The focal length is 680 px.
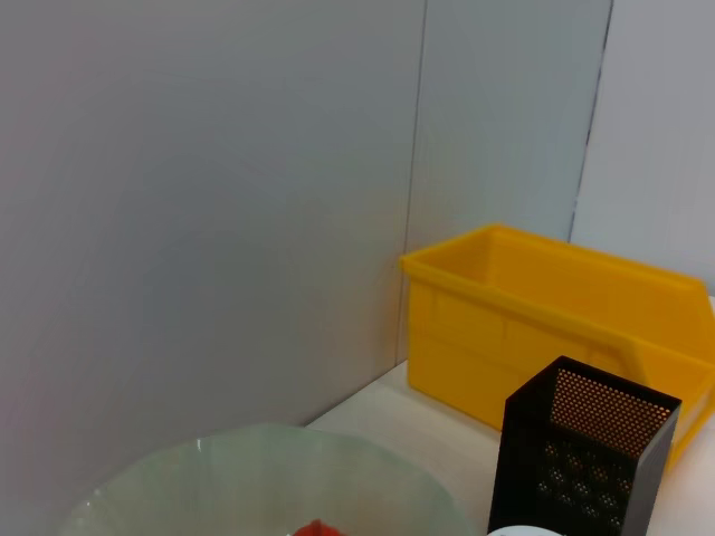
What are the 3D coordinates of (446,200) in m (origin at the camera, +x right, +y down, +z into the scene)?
(0.085, -0.062, 0.602)

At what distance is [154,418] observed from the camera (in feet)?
1.31

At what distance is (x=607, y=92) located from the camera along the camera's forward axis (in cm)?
81.9

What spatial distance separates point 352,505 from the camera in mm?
405

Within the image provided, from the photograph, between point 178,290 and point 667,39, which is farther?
point 667,39

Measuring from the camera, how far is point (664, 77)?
0.78 meters

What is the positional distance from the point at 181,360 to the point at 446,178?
29.4cm

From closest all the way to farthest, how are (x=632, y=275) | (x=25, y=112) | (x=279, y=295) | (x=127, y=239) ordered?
(x=25, y=112)
(x=127, y=239)
(x=279, y=295)
(x=632, y=275)

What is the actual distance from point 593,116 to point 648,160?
83 mm

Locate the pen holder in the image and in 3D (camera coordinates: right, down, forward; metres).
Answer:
[581,458], at (0.116, 0.095, 0.346)

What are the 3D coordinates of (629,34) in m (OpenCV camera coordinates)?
(0.319, -0.271, 0.787)

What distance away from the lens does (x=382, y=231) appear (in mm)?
536

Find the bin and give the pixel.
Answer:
(559, 324)

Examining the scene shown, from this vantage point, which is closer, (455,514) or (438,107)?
(455,514)

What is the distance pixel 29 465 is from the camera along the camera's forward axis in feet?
1.11

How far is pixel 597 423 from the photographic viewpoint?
16.18 inches

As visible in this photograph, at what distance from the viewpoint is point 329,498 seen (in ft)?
1.35

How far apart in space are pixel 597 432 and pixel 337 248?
21.1 cm

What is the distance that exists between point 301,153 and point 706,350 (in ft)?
1.11
